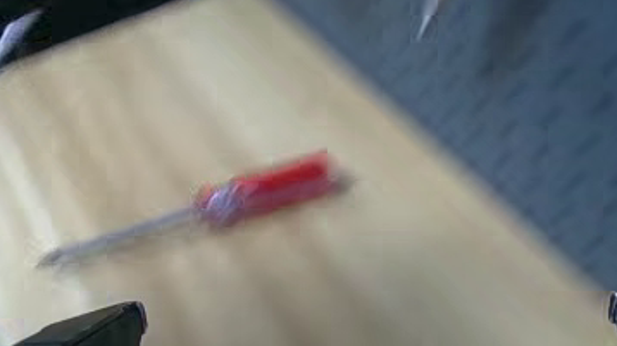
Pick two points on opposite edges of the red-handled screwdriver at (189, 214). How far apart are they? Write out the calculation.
Physical span: about 18.6 cm
Endpoints: (42, 259), (336, 170)
Span in pixels = sqrt((336 - 42)^2 + (259 - 170)^2) = 307 px
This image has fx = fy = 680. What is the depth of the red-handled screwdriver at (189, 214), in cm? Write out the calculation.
Distance = focal length * physical span / span in pixels = 680 * 18.6 / 307 = 41.2 cm
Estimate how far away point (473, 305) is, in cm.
36.5
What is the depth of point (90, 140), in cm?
47.4
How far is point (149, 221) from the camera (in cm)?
41.5
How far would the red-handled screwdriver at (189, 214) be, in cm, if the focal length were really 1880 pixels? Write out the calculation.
Distance = focal length * physical span / span in pixels = 1880 * 18.6 / 307 = 113.9 cm
